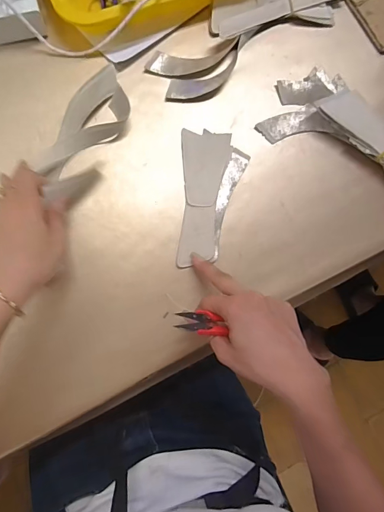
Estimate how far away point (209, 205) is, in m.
0.42
